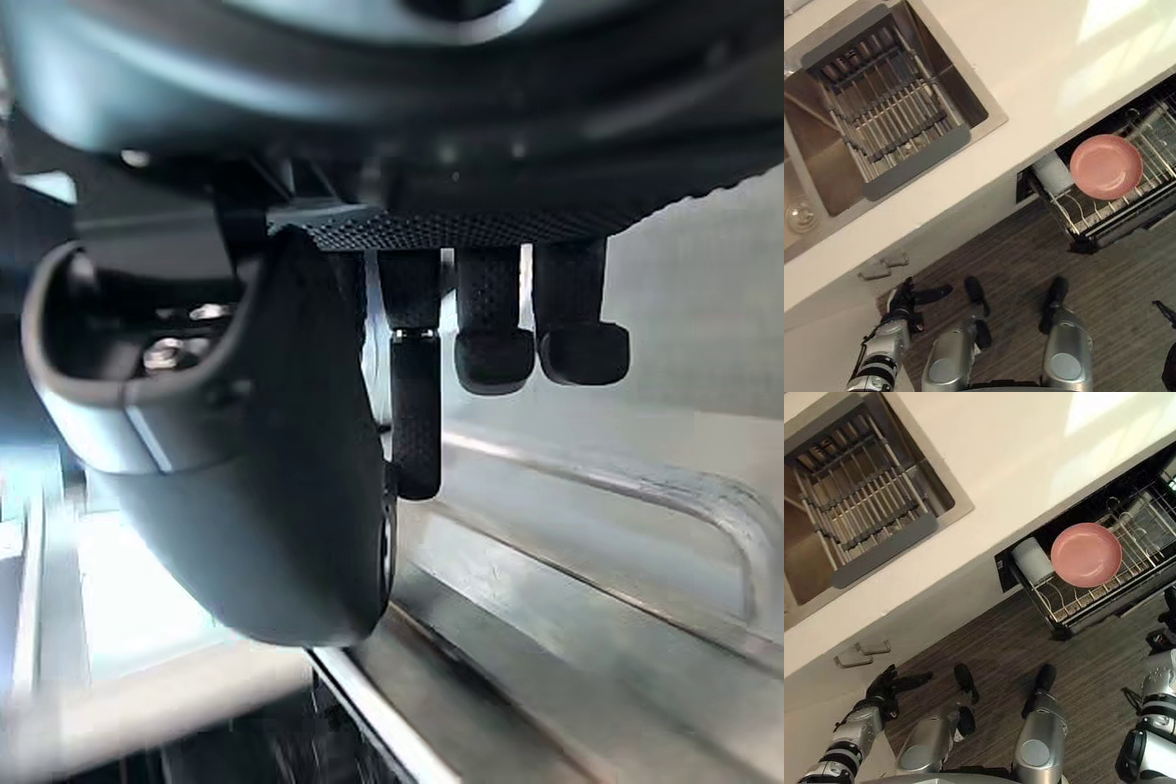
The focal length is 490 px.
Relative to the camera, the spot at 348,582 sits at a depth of 6.5 centimetres.
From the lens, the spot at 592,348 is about 12.9 centimetres away.
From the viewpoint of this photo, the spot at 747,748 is 13.1 centimetres away.
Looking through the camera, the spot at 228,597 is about 6.0 centimetres away.
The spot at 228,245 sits 5.0 centimetres from the camera.
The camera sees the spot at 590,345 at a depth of 13.0 centimetres.
